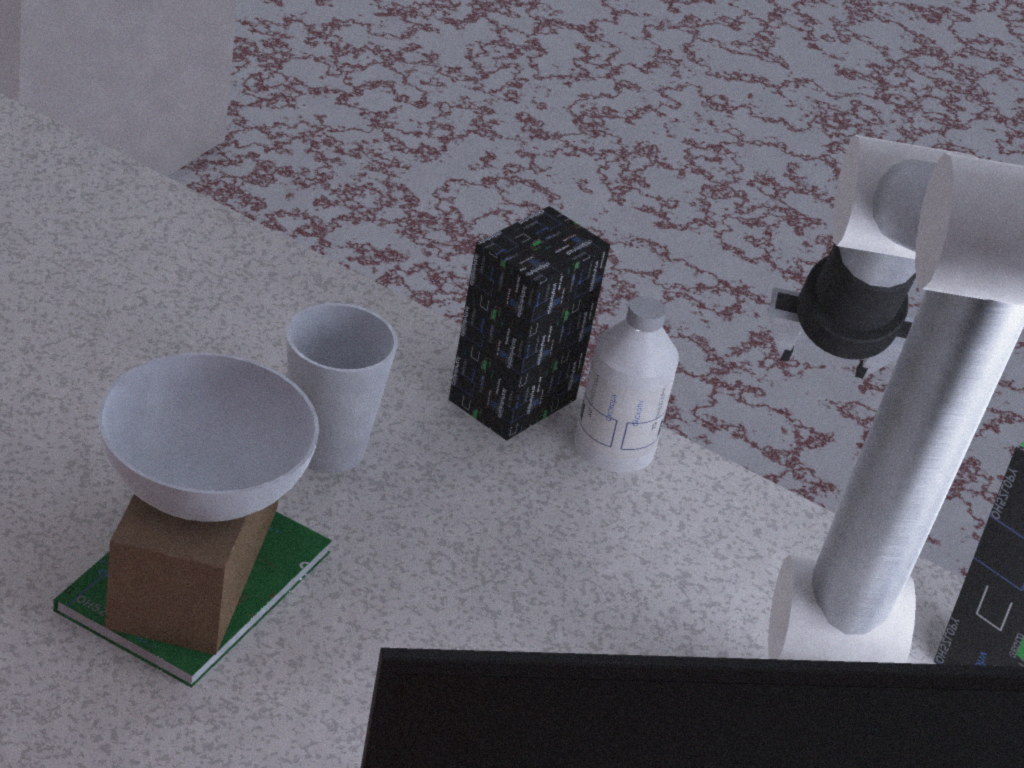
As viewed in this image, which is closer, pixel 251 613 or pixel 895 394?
pixel 895 394

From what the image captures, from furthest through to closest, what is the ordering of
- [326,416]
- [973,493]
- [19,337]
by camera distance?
[973,493], [19,337], [326,416]

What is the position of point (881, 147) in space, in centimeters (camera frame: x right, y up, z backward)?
(25.6, 16.4, -155.2)

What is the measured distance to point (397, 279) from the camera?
347.4cm

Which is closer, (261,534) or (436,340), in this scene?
(261,534)

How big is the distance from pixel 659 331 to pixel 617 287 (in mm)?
1760

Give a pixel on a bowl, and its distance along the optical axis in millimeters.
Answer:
(207, 434), 1641 millimeters

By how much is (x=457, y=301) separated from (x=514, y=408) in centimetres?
162.5

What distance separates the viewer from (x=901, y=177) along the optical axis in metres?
1.482

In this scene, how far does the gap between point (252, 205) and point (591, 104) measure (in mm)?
719

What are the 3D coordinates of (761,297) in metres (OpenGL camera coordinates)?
(0.399, 0.138, -3.589)

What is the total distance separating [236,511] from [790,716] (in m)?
0.591

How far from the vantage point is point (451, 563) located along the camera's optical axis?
173.1 cm

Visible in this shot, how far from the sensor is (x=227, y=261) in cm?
199.3

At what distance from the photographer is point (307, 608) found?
166.9 centimetres

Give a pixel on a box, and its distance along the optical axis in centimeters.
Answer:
(527, 321), 178.3 centimeters

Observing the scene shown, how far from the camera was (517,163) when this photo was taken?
3787mm

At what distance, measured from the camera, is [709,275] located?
361.5 centimetres

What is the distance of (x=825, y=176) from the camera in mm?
3908
